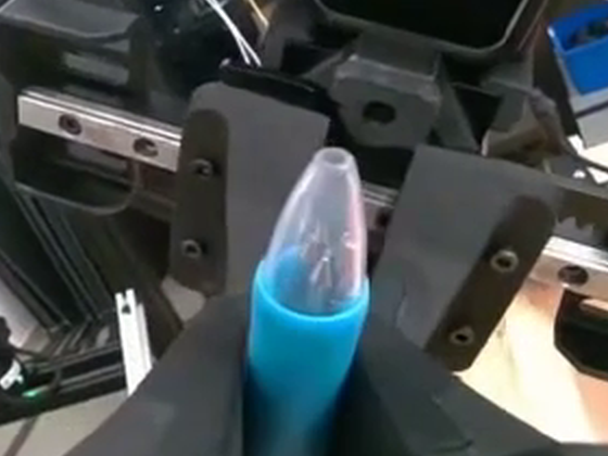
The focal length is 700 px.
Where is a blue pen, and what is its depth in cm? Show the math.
Pixel: (311, 274)
Endpoints: (249, 366), (346, 373)
Size in the image = sqrt((346 - 249)^2 + (373 - 366)^2) = 97 px
True size: about 1.1 cm
Depth = focal length * true size / size in the image = 700 * 1.1 / 97 = 7.9 cm
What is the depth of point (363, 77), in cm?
14.8
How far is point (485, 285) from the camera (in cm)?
14.3
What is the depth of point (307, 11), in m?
0.163
